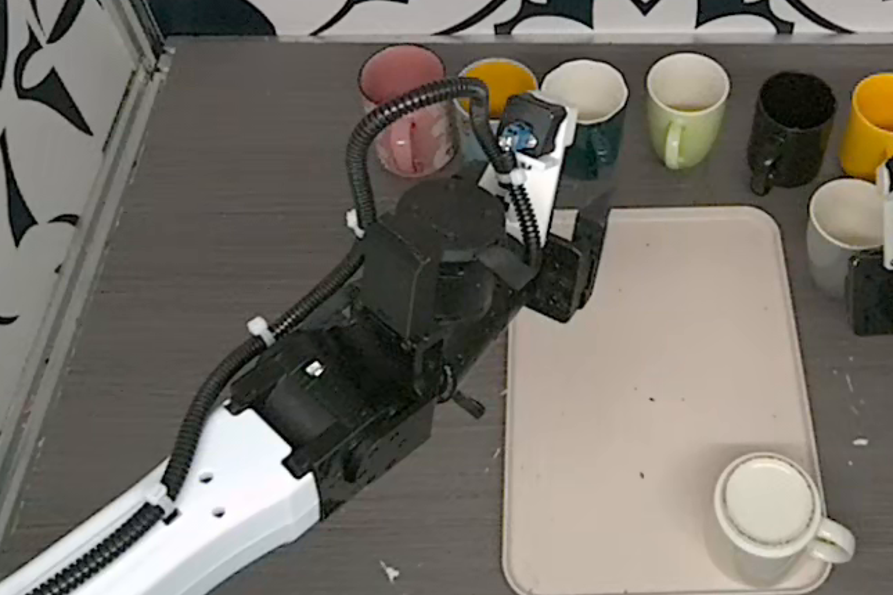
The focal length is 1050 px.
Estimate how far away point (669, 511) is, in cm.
87.6
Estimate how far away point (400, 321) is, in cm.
52.8
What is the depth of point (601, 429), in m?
0.92
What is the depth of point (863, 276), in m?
0.84
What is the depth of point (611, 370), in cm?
95.9
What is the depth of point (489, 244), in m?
0.53
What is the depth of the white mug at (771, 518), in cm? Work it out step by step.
Real size ≈ 9.3 cm
Opposite edges: (721, 552), (821, 485)
Size in the image = √((821 - 721)² + (552 - 485)²) = 120 px
Depth = focal length · real size / size in the image = 1050 · 9.3 / 120 = 81.4 cm
